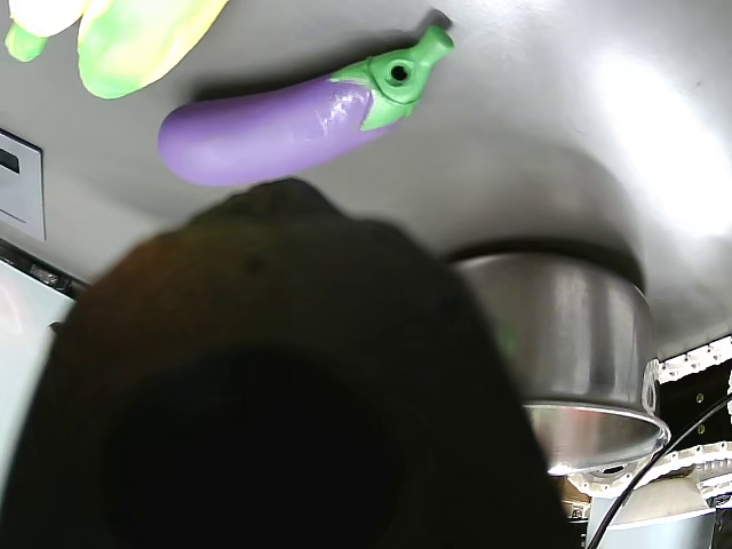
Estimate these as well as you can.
- Depth to the surface at (606, 94), please.
[A] 9 cm
[B] 18 cm
[C] 5 cm
- B
- i need the depth for the surface at (587, 185)
[A] 23 cm
[B] 38 cm
[C] 14 cm
- A
- What's the z-distance of the surface at (628, 233) from the camera?
[A] 48 cm
[B] 170 cm
[C] 25 cm
[D] 90 cm
- C
- Work out which of the surface at (49, 169) and the surface at (434, 159) is closer to the camera.
[A] the surface at (49, 169)
[B] the surface at (434, 159)
- B
